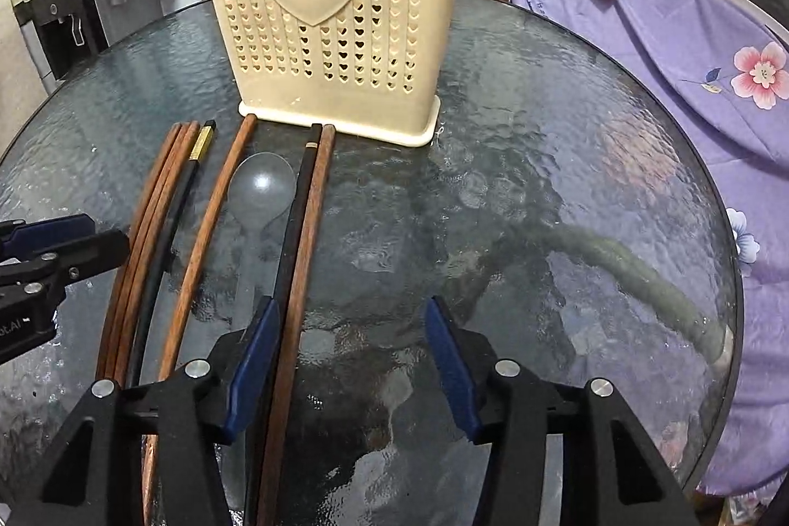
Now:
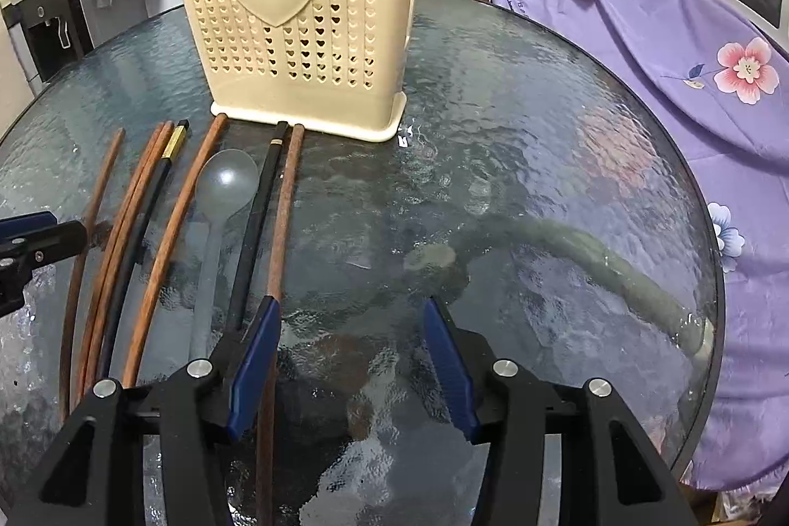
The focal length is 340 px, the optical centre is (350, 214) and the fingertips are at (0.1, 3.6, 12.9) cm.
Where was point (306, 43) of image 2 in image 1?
[344, 44]
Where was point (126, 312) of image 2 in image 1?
[156, 323]
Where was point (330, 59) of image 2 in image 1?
[369, 60]
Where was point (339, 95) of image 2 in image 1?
[377, 97]
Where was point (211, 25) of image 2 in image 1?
[242, 23]
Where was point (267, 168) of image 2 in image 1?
[304, 172]
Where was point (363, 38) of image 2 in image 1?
[404, 40]
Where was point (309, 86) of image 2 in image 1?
[345, 88]
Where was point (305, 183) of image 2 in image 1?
[343, 189]
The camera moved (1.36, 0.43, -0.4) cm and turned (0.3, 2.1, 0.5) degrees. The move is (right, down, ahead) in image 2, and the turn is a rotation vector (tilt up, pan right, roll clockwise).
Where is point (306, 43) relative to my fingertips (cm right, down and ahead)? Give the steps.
In image 1: (344, 44)
Lens distortion: too large to triangulate
Depth by eye ≈ 16.5 cm
Right of the camera ≈ -2.3 cm
Down from the camera ≈ -9.2 cm
From the fingertips = (right, down, depth) - fingertips = (-2.3, -9.2, 16.5) - (0.1, 3.6, 12.9) = (-2.4, -12.8, 3.6) cm
Between the fingers? no
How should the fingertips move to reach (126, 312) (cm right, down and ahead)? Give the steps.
In image 1: (156, 323)
Lens distortion: too large to triangulate
Depth by eye ≈ 12.9 cm
Right of the camera ≈ -10.5 cm
Down from the camera ≈ 4.6 cm
From the fingertips = (right, down, depth) - fingertips = (-10.5, 4.6, 12.9) - (0.1, 3.6, 12.9) = (-10.6, 1.0, 0.0) cm
Between the fingers? no
